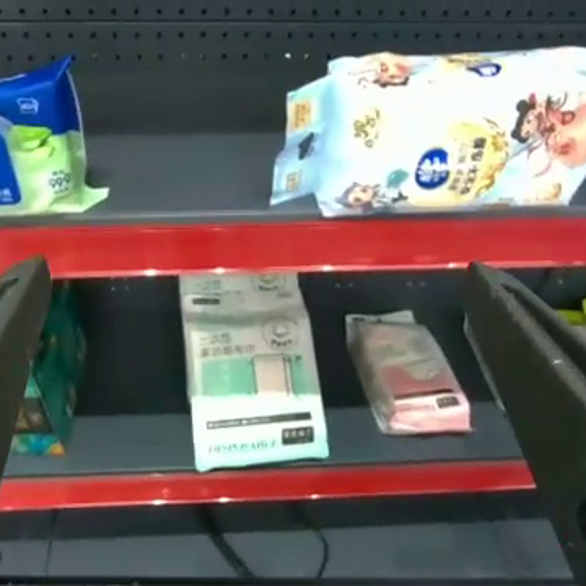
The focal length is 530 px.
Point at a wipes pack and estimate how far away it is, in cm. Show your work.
Position in the image: (467, 129)
Edge pixels: (452, 54), (458, 207)
Span in pixels = sqrt((458 - 452)^2 + (207 - 54)^2) = 153 px
True span: about 10.7 cm
Distance = focal length * true span / span in pixels = 530 * 10.7 / 153 = 37.1 cm
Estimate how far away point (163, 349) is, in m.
0.810
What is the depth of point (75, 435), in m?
0.723
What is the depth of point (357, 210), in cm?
40.0
